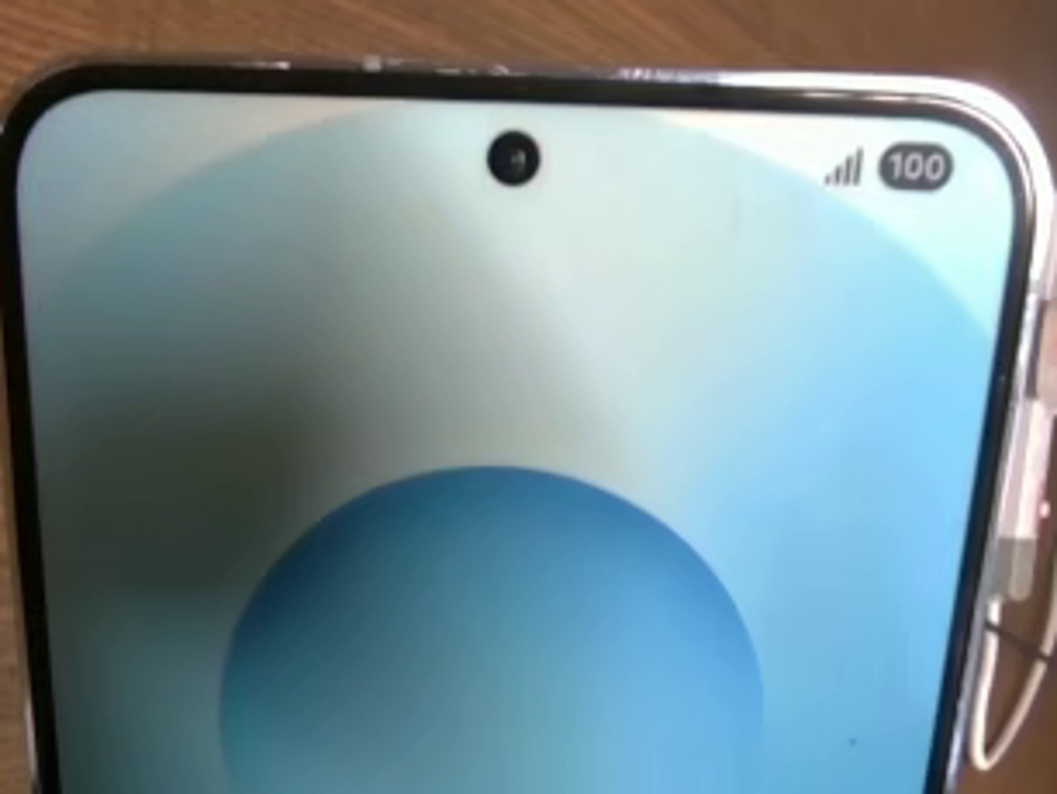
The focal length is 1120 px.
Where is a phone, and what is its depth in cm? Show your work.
Position in the image: (512, 360)
Opposite edges: (22, 607), (975, 607)
Size in the image = 975 - 22 = 953 px
Physical size ~ 6.9 cm
Distance = focal length * physical size / size in the image = 1120 * 6.9 / 953 = 8.1 cm
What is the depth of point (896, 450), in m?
0.08
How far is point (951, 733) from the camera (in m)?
0.08
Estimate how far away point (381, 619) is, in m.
0.08
